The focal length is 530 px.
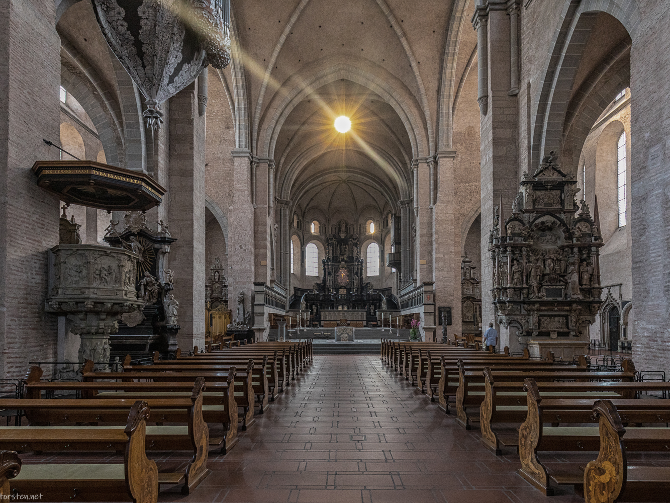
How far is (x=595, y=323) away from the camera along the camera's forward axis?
22923 millimetres

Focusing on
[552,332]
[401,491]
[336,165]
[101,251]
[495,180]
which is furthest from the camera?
[336,165]

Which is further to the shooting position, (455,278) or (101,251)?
(455,278)

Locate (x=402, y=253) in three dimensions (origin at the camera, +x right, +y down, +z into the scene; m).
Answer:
(4.71, 0.16, 37.11)

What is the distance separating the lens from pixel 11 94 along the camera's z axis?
8.25 m

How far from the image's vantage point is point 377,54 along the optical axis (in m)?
26.4

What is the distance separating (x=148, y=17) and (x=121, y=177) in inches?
102

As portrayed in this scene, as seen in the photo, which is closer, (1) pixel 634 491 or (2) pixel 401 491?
(1) pixel 634 491

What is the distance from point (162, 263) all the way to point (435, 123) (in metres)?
17.0

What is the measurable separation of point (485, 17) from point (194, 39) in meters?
10.1

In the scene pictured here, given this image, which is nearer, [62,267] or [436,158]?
[62,267]

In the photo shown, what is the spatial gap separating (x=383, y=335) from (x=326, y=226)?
78.2ft

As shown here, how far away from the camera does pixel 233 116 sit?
2574 cm

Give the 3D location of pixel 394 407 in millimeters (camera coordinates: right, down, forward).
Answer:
(856, 2246, 7719)

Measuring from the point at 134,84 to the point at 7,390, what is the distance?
896 cm

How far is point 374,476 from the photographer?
432 centimetres

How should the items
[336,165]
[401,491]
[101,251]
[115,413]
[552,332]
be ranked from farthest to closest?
[336,165]
[552,332]
[101,251]
[115,413]
[401,491]

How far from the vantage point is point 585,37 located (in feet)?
41.6

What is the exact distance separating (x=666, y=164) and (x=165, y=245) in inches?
422

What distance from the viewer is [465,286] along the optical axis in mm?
27075

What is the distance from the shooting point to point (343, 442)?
5.47m

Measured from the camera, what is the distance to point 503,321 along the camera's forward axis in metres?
12.7

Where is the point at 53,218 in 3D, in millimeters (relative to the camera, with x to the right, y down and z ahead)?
(-4920, -575, 9299)
